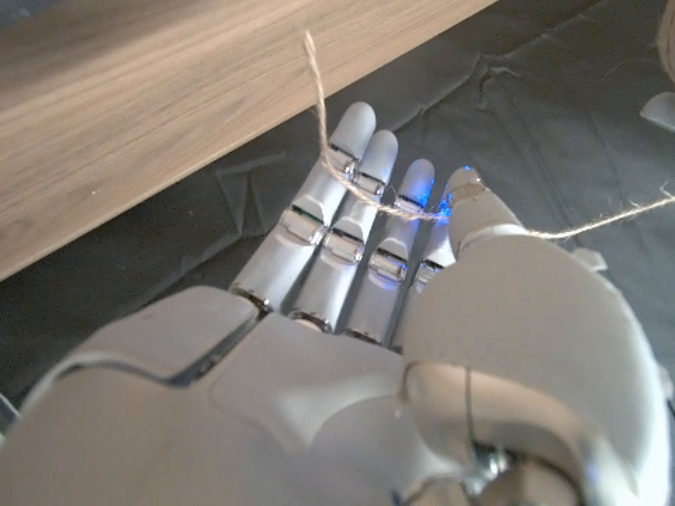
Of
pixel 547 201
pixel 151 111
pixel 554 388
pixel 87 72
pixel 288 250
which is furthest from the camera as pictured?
pixel 547 201

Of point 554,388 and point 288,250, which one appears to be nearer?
point 554,388

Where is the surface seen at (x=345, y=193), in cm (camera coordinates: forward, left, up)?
(12.4, -0.4, 2.1)

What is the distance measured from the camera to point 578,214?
0.44m

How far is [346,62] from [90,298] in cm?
42.2

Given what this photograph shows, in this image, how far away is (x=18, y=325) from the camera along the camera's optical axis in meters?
0.44

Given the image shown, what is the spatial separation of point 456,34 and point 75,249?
1.901ft

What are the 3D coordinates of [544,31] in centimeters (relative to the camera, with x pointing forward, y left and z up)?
(45.7, -32.3, 31.8)

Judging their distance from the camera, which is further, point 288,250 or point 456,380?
point 288,250

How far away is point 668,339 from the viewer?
17.36 inches

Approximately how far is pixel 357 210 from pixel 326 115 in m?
0.36

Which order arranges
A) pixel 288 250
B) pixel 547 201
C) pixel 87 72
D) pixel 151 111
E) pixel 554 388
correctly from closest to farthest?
pixel 554 388 < pixel 288 250 < pixel 87 72 < pixel 151 111 < pixel 547 201

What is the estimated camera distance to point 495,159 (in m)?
0.44

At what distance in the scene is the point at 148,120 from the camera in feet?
1.00

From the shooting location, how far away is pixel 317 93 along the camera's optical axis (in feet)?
1.31

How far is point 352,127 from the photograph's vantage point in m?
0.13

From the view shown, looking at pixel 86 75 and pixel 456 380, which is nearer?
pixel 456 380

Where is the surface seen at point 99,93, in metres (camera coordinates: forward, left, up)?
(0.252, 0.167, 0.105)

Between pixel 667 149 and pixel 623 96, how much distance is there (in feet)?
0.35

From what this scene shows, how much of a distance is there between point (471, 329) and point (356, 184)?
8.3 centimetres

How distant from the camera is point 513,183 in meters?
0.44

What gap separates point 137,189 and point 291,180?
0.17m

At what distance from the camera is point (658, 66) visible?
45.2 centimetres
